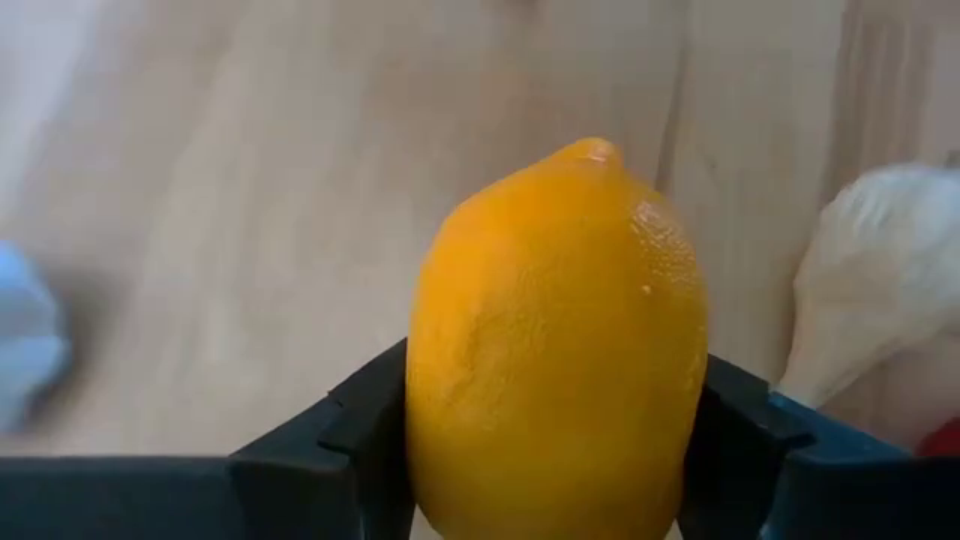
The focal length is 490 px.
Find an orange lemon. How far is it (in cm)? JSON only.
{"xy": [555, 300], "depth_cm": 6.5}
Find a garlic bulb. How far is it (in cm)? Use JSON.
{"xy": [879, 285], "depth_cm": 11.3}
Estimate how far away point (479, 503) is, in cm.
6.9
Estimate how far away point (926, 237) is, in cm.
11.2
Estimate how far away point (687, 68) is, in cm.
14.9
